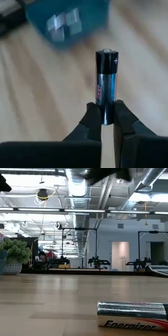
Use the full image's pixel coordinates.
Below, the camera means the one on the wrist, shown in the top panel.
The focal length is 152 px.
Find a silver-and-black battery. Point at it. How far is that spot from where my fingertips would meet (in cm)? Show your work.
Where the fingertips would meet: pixel (98, 111), depth ≈ 10.9 cm
Silver-and-black battery: pixel (106, 79), depth ≈ 9.3 cm
Ahead = object depth − fingertip depth = 9.3 − 10.9 = -1.6 cm
Right of the fingertips ≈ 0.3 cm
Down from the fingertips ≈ -2.2 cm
Total distance = √(ahead² + right² + down²) = √((-1.6)² + 0.3² + (-2.2)²) = 2.7 cm
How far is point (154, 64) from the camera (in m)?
0.348
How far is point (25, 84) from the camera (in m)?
0.399
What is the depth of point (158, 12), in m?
0.399
